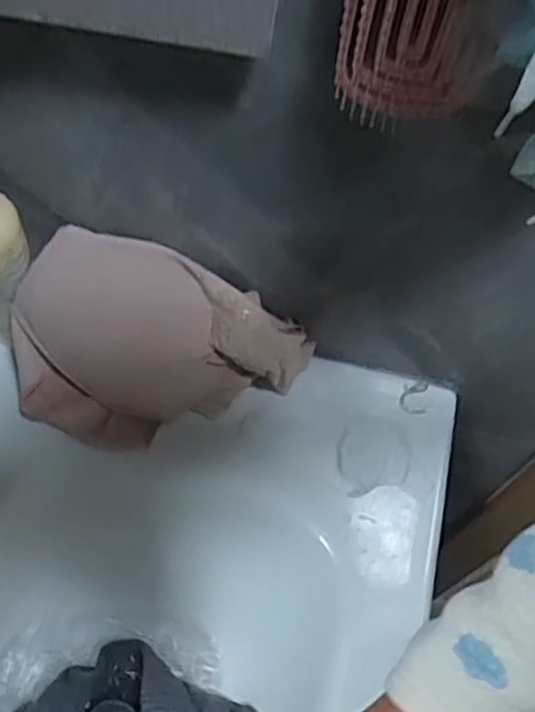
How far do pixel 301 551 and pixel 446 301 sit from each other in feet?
0.711

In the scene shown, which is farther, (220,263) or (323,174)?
(220,263)

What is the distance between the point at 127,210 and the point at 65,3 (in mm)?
170

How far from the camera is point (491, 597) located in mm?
377

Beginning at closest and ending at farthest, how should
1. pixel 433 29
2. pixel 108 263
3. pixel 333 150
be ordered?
pixel 433 29
pixel 333 150
pixel 108 263

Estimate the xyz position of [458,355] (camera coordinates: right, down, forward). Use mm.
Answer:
(150, 5, 614)

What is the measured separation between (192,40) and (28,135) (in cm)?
15.7

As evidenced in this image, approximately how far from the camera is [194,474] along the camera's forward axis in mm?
584

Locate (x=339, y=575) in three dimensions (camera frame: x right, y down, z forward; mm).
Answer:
(57, 175, 563)

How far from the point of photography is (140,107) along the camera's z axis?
47.0cm

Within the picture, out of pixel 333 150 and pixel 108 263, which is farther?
pixel 108 263

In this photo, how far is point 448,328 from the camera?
589 mm

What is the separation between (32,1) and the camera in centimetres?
39.2

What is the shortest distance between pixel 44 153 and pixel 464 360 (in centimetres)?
35.4

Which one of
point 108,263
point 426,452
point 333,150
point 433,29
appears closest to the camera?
point 433,29

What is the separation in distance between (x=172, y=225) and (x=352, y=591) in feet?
1.018

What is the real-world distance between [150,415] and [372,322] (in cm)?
19.0

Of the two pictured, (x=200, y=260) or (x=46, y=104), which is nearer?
(x=46, y=104)

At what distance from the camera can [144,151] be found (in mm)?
501

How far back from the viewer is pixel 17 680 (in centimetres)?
55.6

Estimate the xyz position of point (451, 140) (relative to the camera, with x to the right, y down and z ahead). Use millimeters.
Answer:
(96, -110, 440)

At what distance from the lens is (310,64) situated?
41.2 centimetres

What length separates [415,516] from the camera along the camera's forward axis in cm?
58.8
